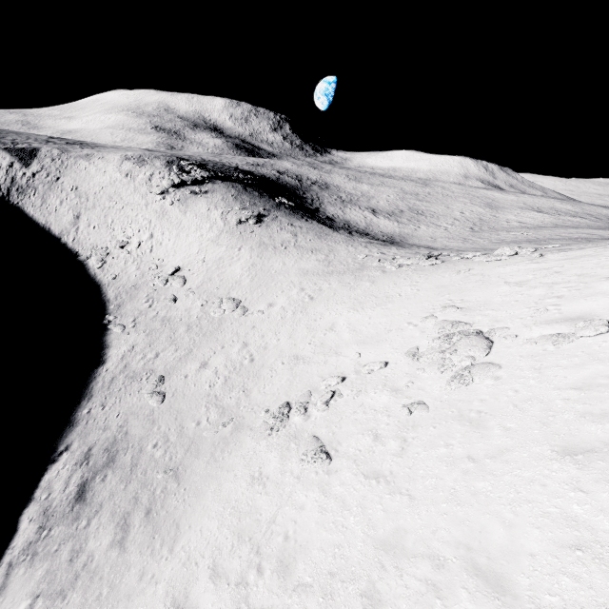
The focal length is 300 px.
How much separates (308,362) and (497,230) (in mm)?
49354

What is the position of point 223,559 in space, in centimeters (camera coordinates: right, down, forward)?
(-250, 782, 935)

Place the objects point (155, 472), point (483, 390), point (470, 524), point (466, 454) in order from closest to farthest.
point (470, 524)
point (466, 454)
point (483, 390)
point (155, 472)

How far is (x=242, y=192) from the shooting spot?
48.8 metres

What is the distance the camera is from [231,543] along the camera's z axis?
31.9ft

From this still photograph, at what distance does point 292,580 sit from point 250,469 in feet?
16.2

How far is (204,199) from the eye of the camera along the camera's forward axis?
147 feet

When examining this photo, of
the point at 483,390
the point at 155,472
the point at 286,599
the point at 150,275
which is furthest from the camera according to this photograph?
the point at 150,275

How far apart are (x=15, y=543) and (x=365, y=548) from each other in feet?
45.5

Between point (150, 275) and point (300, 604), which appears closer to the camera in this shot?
point (300, 604)

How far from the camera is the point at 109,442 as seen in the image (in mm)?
16719

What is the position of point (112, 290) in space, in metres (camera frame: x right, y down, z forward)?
(-21.19, -1.53, 33.66)

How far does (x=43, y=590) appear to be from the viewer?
1016 cm

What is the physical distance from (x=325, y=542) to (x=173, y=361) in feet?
61.0

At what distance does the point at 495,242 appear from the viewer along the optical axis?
4225cm

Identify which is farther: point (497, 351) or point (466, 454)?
point (497, 351)

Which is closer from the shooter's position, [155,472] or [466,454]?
[466,454]

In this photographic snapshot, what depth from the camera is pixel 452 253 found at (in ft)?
93.2

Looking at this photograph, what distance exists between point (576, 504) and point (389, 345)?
10.4 metres

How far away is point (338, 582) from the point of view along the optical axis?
7.38 meters

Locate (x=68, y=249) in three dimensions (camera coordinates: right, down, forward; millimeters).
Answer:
(-28956, -6727, 37438)

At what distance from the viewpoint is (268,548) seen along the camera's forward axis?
9.11 meters

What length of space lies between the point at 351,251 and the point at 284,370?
2045 centimetres
